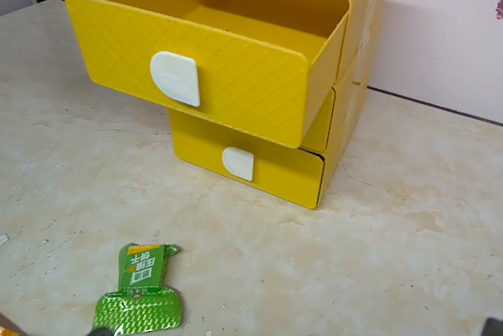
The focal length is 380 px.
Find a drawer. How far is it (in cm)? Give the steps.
Location: (283, 171)
Edge pixels: (172, 132), (321, 184)
Size in pixels = √((321 − 172)² + (184 − 132)²) = 158 px
True size ≈ 18.1 cm
Depth = focal length × true size / size in pixels = 380 × 18.1 / 158 = 43.5 cm
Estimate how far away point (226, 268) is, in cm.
35.9
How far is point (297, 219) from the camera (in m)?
0.411
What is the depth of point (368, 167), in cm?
48.5
